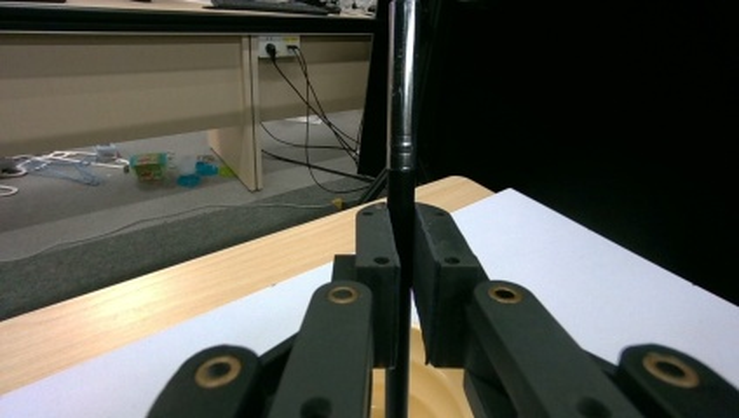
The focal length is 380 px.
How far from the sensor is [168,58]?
126.0 centimetres

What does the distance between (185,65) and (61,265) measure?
0.79 meters

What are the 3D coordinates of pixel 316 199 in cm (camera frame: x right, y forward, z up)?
(-24.6, 175.1, 4.6)

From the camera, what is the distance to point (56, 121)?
3.840 ft

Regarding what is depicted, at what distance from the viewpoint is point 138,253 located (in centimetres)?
134.3

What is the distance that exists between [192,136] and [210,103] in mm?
827

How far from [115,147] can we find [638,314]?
7.522 ft

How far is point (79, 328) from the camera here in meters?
0.32

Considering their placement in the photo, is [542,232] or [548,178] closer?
[542,232]

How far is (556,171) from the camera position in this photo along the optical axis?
0.98 m

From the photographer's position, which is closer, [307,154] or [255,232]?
[255,232]

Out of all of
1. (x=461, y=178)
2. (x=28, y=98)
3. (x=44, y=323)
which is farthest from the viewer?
(x=28, y=98)

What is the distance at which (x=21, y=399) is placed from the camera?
9.87 inches

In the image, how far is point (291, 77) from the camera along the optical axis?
1.53 metres

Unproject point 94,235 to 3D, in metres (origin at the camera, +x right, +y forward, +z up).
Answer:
(-1.018, 1.391, -0.099)

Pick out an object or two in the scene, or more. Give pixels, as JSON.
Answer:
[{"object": "pen", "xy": [400, 175]}]

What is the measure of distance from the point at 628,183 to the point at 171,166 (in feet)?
5.98

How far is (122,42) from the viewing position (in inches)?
45.97
